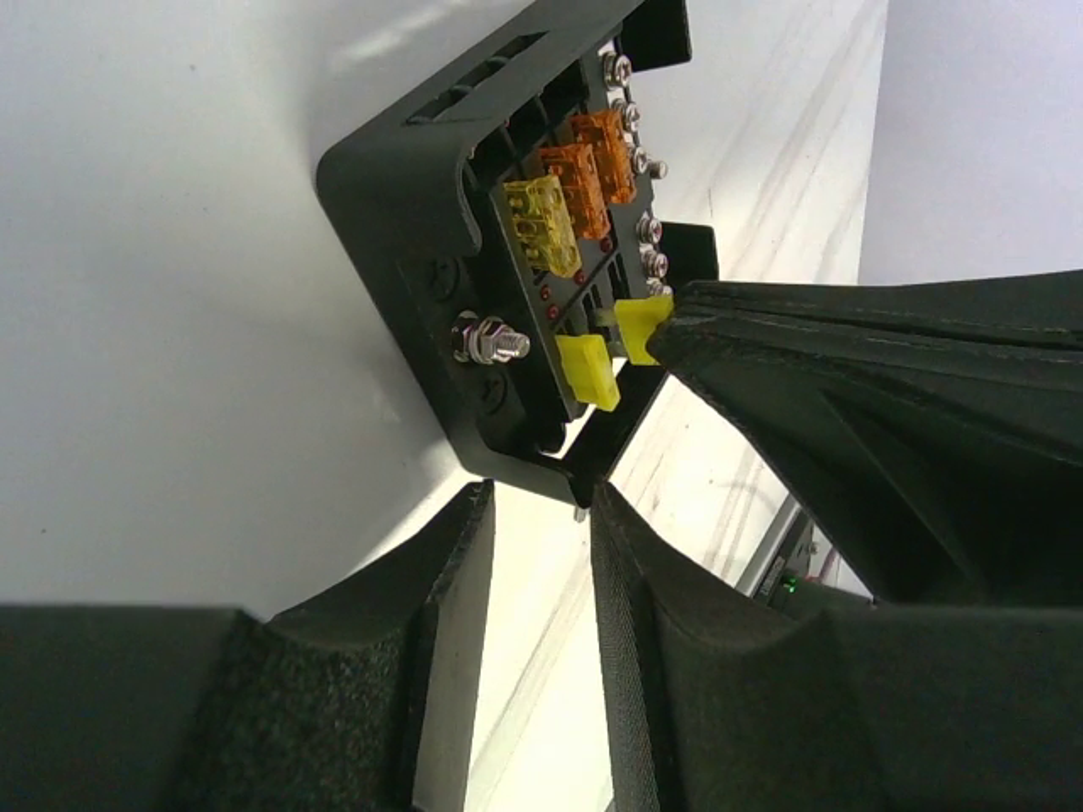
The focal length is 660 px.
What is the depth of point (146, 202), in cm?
9.2
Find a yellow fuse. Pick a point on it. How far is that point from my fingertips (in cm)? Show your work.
Where the fingertips would meet: at (513, 488), depth ≈ 15.0 cm
Yellow fuse: at (538, 210), depth ≈ 11.7 cm
Forward = object depth - fingertip depth = 11.7 - 15.0 = -3.3 cm
Right of the fingertips ≈ 0.6 cm
Down from the fingertips ≈ -5.3 cm
Distance = sqrt(forward^2 + right^2 + down^2) = sqrt((-3.3)^2 + 0.6^2 + (-5.3)^2) = 6.3 cm
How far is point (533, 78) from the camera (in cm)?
10.8
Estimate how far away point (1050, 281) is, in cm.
10.9
